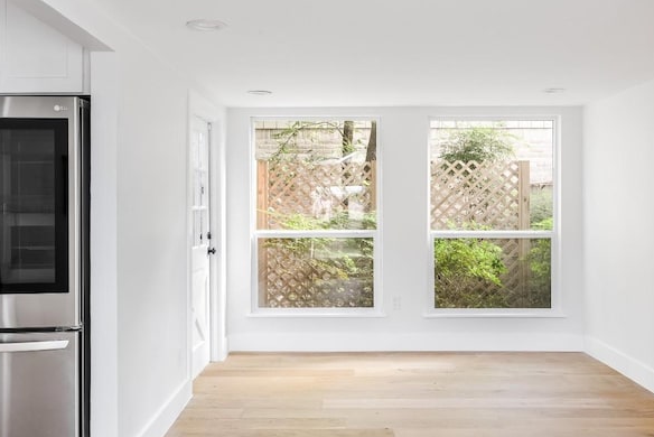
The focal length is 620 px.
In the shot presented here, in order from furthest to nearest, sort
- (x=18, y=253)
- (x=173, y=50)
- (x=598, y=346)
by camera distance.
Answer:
(x=598, y=346), (x=173, y=50), (x=18, y=253)

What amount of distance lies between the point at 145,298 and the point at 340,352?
262 centimetres

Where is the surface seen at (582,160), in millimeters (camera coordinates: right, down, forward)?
(2306, -520, 5536)

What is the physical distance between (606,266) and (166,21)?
4.02 metres

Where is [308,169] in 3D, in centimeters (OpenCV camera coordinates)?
(-17, -45, 570)

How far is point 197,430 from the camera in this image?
3705 mm

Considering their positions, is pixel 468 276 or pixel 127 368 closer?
pixel 127 368

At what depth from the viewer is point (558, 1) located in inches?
104

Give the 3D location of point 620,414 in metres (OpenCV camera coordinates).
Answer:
(1.88, 1.25, 3.95)

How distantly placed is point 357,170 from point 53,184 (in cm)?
325

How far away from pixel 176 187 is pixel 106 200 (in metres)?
1.03

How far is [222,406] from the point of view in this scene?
13.6 ft

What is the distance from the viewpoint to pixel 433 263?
18.5 feet

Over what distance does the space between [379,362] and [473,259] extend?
1308 millimetres

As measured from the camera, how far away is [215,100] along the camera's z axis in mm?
5049

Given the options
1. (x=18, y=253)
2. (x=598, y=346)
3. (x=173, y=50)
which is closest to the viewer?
(x=18, y=253)

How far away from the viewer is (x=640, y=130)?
14.8 ft

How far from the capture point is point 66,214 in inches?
112

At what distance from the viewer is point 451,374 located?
485cm

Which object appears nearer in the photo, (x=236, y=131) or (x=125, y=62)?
(x=125, y=62)

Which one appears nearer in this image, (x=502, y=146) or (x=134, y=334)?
(x=134, y=334)

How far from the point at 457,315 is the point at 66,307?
3.66 m

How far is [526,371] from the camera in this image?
493cm
